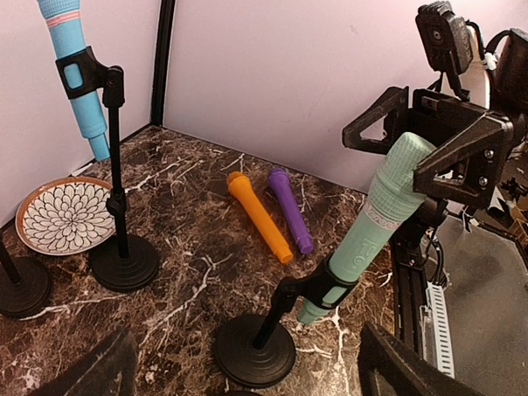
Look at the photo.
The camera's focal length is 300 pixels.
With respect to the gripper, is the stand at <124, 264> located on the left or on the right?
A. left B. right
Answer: A
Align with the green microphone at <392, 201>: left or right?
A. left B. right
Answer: B
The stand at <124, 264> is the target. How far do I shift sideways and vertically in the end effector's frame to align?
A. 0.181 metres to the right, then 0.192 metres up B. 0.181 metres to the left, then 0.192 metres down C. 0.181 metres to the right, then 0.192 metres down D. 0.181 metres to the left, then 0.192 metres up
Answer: B
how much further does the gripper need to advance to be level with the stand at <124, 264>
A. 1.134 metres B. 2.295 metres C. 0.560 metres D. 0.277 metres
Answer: D
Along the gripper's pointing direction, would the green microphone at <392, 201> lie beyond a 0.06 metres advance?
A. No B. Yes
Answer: B
